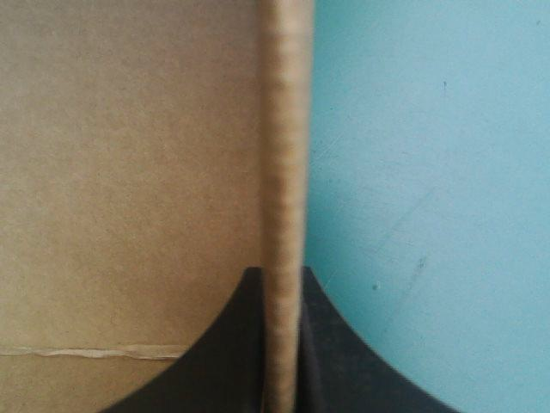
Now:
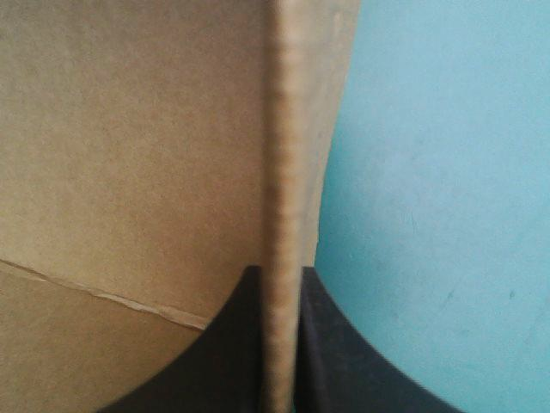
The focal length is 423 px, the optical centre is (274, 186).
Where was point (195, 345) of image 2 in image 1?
on the gripper
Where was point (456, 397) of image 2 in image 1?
hidden
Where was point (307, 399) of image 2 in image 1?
on the gripper
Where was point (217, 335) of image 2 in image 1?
on the gripper
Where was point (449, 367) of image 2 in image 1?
hidden
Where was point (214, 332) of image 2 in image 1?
on the gripper
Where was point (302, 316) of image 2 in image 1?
on the gripper
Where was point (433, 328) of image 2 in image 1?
hidden
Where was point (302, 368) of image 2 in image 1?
on the gripper
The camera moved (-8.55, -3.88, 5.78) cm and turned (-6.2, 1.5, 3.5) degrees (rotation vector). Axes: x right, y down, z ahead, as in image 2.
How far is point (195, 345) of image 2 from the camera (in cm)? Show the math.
Same point in image 1: it moves with the camera, so can't triangulate
Depth ~ 8.0 cm
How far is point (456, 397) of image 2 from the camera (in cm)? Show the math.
Same point in image 1: hidden, so can't triangulate
Depth ~ 27.0 cm
